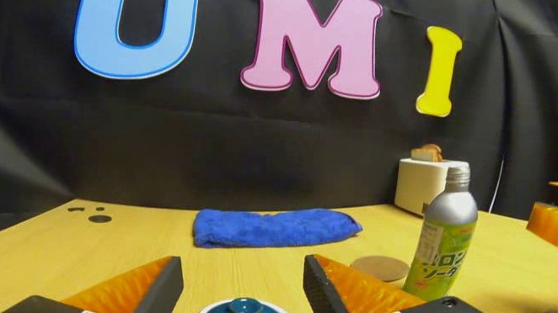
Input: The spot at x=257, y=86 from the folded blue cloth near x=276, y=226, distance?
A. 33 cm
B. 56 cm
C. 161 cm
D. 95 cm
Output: A
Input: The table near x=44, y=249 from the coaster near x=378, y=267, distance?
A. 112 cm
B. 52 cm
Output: B
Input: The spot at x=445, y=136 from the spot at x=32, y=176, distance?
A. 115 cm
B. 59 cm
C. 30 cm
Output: A
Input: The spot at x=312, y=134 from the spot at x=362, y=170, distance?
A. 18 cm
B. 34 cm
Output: A
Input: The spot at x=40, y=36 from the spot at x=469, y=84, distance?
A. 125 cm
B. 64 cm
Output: A
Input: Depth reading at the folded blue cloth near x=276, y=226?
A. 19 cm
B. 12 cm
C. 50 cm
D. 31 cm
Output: C
